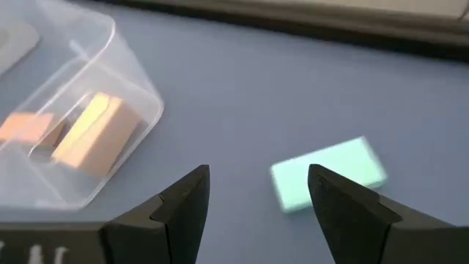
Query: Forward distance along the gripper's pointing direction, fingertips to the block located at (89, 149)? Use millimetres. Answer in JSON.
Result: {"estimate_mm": 57}
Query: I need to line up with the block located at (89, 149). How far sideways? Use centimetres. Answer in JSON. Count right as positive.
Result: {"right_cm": -11.6}
